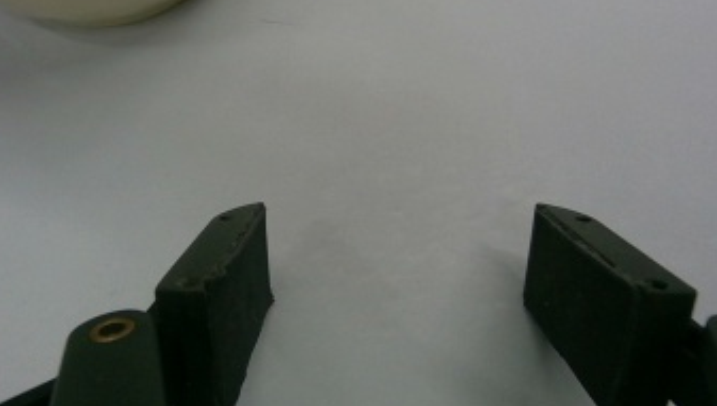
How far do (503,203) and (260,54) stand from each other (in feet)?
0.290

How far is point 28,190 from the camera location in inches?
4.89

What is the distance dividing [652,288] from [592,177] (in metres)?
0.070

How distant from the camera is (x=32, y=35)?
0.153m

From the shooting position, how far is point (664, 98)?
142 millimetres

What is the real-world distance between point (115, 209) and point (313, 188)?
0.052m

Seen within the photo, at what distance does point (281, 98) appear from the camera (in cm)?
14.0

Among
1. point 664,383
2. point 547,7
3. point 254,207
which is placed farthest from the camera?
point 547,7

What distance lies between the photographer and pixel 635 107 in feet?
0.460

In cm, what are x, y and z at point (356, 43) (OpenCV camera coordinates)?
(-0.1, -5.2, 15.2)

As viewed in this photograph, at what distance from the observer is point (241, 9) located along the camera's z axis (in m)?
0.160

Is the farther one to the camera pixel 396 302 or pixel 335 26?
pixel 335 26

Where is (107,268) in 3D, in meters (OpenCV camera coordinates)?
(-0.062, 0.016, 0.113)

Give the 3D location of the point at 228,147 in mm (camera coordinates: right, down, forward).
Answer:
(-37, -16, 131)

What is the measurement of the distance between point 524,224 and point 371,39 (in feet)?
0.256

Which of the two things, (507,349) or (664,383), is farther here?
(507,349)

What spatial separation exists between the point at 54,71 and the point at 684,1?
214 mm

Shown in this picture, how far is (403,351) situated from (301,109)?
2.96 inches

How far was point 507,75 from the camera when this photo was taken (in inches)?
5.72

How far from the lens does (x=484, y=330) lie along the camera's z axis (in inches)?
4.20

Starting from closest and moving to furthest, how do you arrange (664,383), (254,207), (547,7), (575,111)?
(664,383) → (254,207) → (575,111) → (547,7)

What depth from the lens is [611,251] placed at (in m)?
0.075

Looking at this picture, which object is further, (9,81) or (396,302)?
(9,81)
